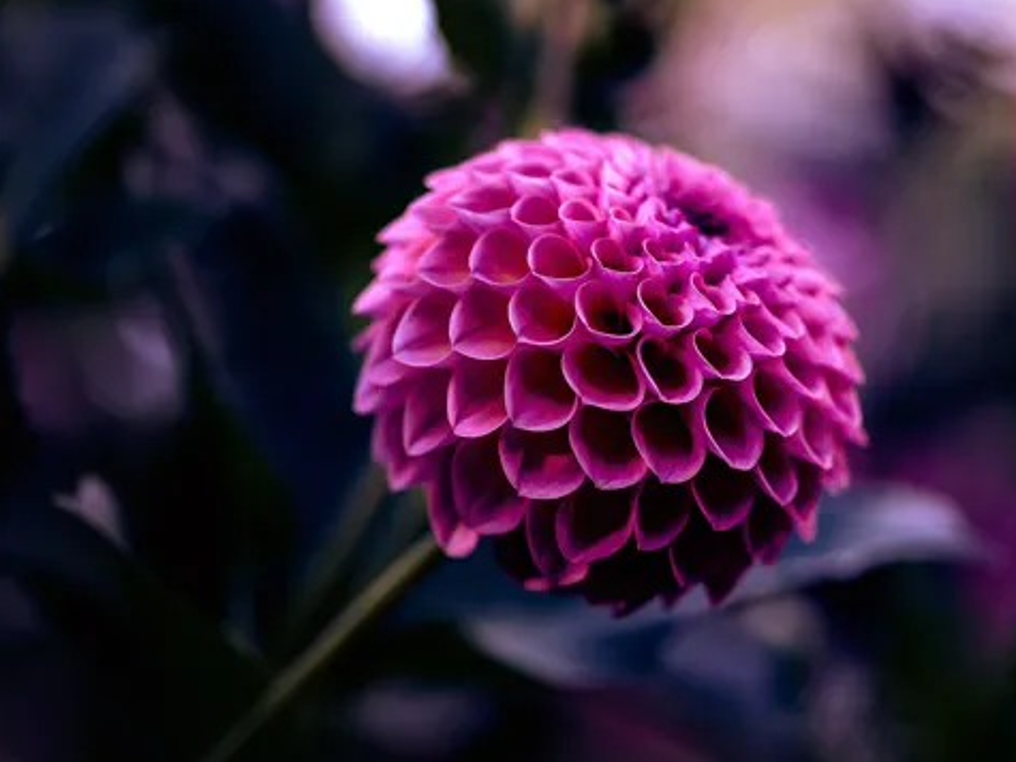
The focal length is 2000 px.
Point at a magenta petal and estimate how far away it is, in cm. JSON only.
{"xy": [448, 512], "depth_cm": 23.7}
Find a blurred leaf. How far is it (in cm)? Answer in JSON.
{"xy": [644, 630], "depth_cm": 30.4}
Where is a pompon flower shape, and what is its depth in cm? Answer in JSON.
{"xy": [608, 367], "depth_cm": 23.7}
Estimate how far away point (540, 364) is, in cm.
23.5
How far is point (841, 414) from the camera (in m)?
0.245
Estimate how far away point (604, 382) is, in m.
0.234
